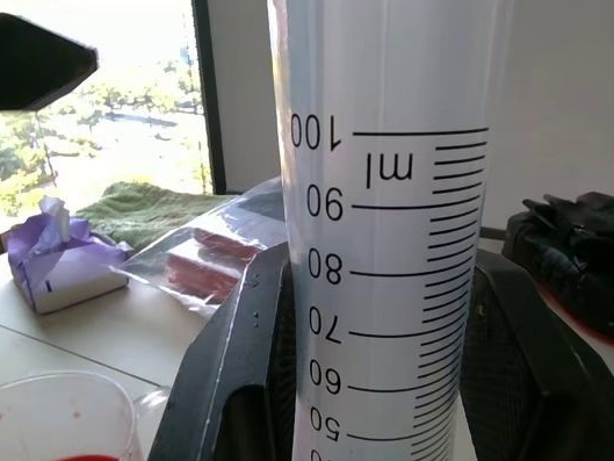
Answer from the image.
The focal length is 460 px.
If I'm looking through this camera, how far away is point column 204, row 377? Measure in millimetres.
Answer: Approx. 60 millimetres
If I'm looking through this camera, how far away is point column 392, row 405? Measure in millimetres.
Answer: Approx. 74 millimetres
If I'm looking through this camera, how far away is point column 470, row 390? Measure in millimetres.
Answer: Approx. 79 millimetres
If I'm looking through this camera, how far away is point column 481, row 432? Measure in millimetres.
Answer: Approx. 74 millimetres
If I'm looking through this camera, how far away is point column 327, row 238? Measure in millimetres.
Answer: Approx. 68 millimetres
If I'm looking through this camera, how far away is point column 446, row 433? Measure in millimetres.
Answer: Approx. 83 millimetres
